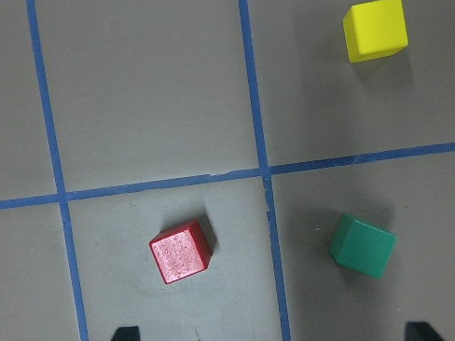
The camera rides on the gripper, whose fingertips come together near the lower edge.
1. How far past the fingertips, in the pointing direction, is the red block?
11.5 in.
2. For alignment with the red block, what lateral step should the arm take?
2.8 in left.
